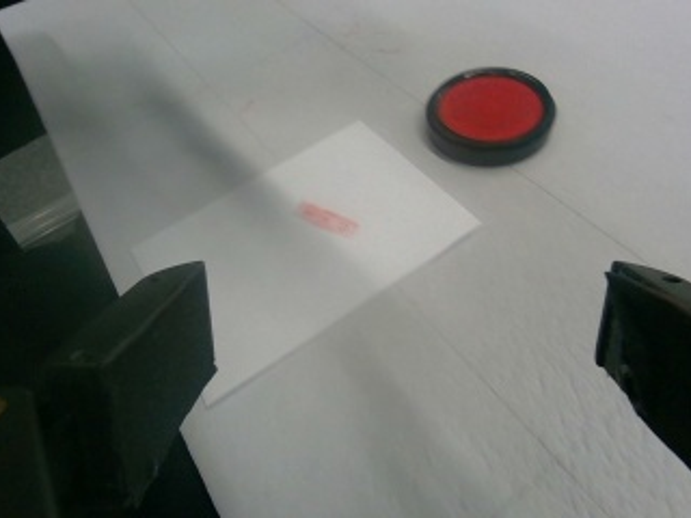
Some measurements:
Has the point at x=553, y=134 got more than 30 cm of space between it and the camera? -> No.
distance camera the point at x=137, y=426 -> 7 cm.
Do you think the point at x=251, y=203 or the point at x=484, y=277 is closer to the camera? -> The point at x=484, y=277.
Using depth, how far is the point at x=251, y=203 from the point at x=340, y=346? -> 10 cm.
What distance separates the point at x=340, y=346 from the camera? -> 20 cm.
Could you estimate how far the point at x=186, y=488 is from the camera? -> 18 cm.
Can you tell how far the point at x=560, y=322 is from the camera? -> 19 cm.
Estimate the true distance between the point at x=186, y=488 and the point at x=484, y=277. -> 15 cm.
